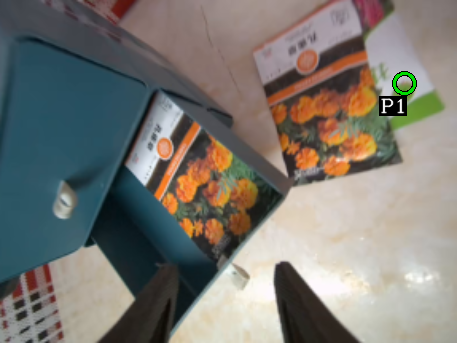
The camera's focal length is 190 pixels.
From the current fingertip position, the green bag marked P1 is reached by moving 0.18 m right, 0.07 m up and 0.15 m forward.
